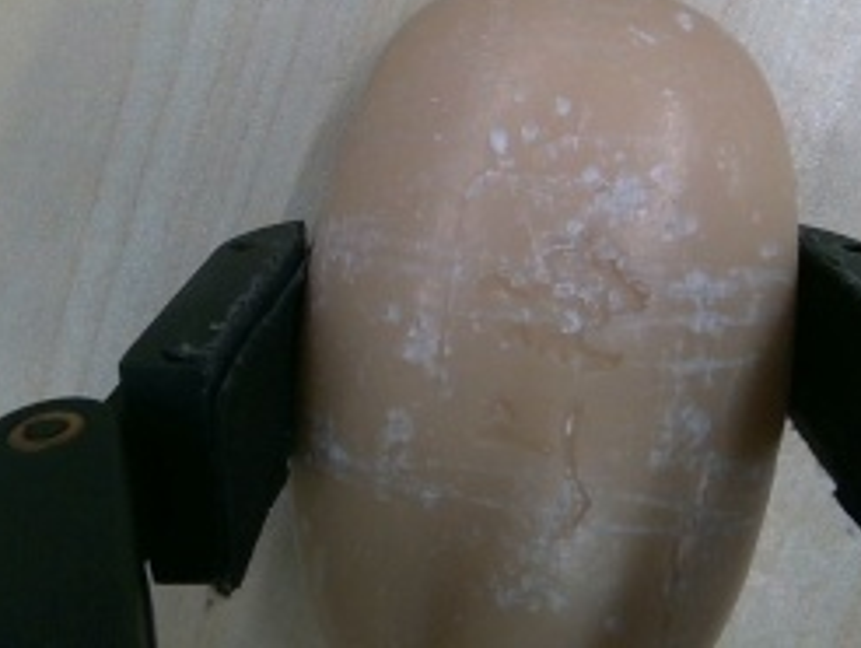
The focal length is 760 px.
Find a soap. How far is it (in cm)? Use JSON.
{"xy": [551, 274], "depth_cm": 7.2}
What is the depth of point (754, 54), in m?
0.11
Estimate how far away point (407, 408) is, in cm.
7.4
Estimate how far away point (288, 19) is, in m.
0.11
